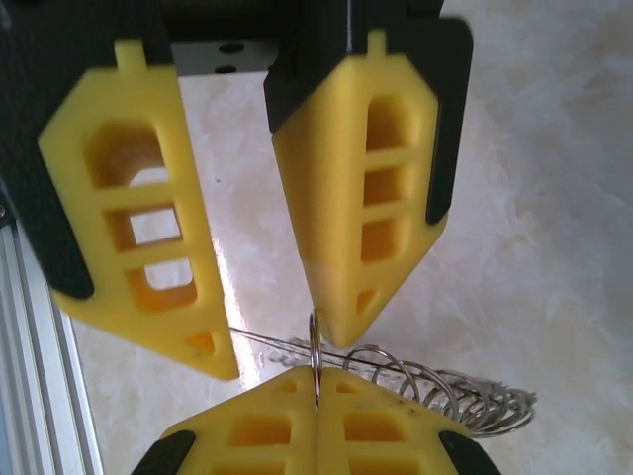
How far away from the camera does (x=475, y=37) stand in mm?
298

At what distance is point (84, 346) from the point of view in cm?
33.9

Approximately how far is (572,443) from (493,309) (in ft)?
0.30

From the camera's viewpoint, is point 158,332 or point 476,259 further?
point 476,259

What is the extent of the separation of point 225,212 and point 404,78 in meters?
0.27

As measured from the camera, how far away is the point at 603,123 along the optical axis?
26.3 cm

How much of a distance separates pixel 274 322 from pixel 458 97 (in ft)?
0.81

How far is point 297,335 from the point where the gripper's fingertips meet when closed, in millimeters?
202

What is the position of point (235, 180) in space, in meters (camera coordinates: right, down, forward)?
(-0.068, -0.052, 0.329)

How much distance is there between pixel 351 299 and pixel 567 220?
0.783ft

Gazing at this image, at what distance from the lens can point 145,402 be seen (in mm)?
314

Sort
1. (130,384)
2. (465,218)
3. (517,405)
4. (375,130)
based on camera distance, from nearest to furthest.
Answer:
1. (375,130)
2. (517,405)
3. (465,218)
4. (130,384)

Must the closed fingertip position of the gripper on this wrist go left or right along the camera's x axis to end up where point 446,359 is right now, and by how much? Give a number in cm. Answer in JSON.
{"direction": "right", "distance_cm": 8.7}

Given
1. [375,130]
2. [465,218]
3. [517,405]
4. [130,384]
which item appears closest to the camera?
[375,130]

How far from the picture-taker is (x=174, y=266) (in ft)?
1.08

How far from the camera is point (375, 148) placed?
8.7cm

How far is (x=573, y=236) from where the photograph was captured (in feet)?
0.84

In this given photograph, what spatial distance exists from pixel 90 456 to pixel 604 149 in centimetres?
45.4

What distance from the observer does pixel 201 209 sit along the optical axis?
6.4 centimetres

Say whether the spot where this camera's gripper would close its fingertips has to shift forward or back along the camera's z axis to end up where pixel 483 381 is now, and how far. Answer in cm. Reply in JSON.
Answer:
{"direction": "forward", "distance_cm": 16.0}

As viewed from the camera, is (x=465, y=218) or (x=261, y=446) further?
(x=465, y=218)

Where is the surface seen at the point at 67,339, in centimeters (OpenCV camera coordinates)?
(-22.3, 8.8, 34.5)

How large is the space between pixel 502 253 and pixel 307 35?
9.15 inches

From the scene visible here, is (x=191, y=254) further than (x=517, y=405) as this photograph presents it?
No

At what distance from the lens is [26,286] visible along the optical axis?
0.37 m

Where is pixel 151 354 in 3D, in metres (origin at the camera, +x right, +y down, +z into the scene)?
(-0.136, 0.093, 0.320)

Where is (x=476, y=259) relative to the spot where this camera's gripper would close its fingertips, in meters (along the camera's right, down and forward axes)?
(0.110, -0.023, 0.176)
